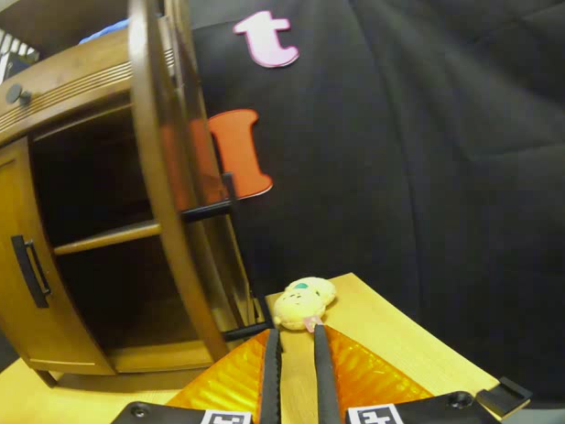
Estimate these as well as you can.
Q1. Compute the depth of the surface at (x=236, y=126) in camera coordinates.
A1. The distance from the camera to the surface at (x=236, y=126) comes out to 98.1 centimetres.

Q2. Give an estimate of the distance between the surface at (x=492, y=55) and the surface at (x=243, y=73).
A2. As the crow flies, the surface at (x=492, y=55) to the surface at (x=243, y=73) is 85.1 centimetres.

Q3. Please compute the straight-line distance between the surface at (x=137, y=323) and the surface at (x=93, y=163).
A3. The straight-line distance between the surface at (x=137, y=323) and the surface at (x=93, y=163) is 55.8 centimetres.

Q4. The surface at (x=445, y=4) — depth?
A4. From where the picture was taken, the surface at (x=445, y=4) is about 60.9 centimetres away.

